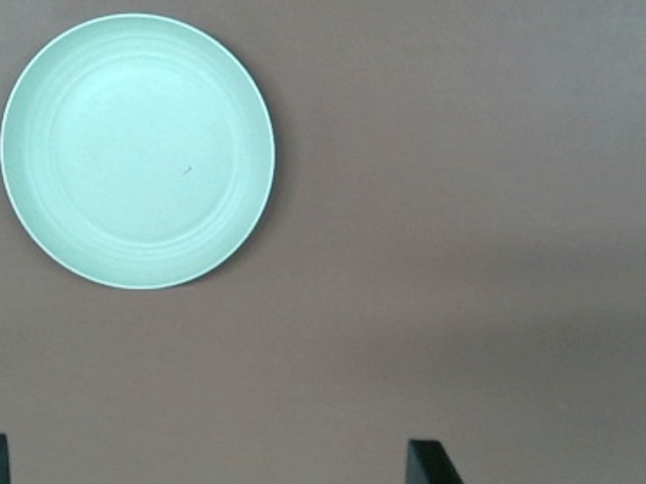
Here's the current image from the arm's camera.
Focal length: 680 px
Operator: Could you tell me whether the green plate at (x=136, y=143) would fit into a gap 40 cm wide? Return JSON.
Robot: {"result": true}
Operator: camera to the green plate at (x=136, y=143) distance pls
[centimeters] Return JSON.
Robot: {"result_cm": 56.9}
